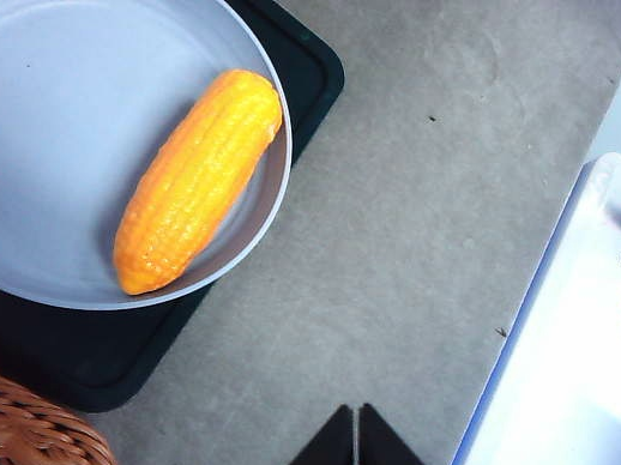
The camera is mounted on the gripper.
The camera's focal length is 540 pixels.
The span of the yellow-orange corn along its longest direction is 0.139 m.
From the lens, the yellow-orange corn is about 0.285 m away.
